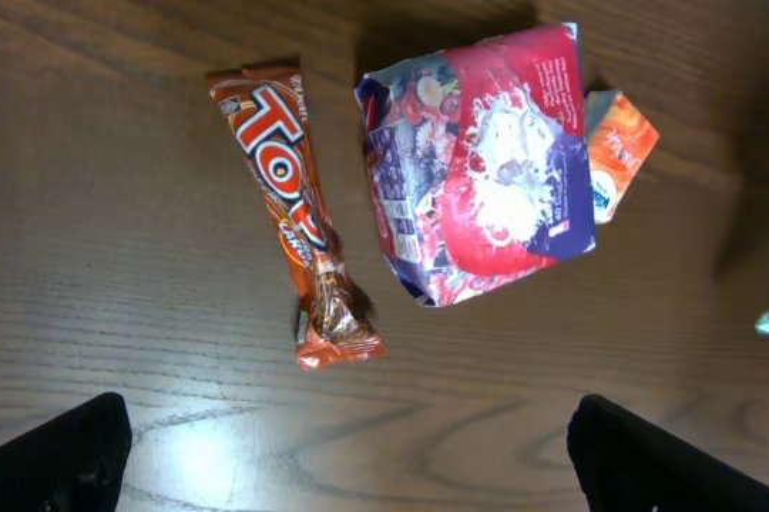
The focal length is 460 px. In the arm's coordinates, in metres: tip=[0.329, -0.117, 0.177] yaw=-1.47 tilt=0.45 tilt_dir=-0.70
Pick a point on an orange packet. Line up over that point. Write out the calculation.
Orange packet: pixel (257, 94)
Spot straight below the gripper: (243, 267)
Error right in the image ≈ 0.005 m
Error up in the image ≈ 0.094 m
Image right, in the arm's axes = (cos(yaw), sin(yaw)) = (cos(-1.47), sin(-1.47)) = (0.101, -0.995)
Image up, in the arm's axes = (-sin(yaw), cos(yaw)) = (0.995, 0.101)
Move = error right * image right + error up * image up = 0.005 * (0.101, -0.995) + 0.094 * (0.995, 0.101) = (0.094, 0.005) m
New position = tip + move = (0.329, -0.117) + (0.094, 0.005) = (0.423, -0.112) m
Length of the move = sqrt(0.094^2 + 0.005^2) = 0.094 m
Lined up to begin with (within 0.02 m)? 0.094 >= 0.02, so no
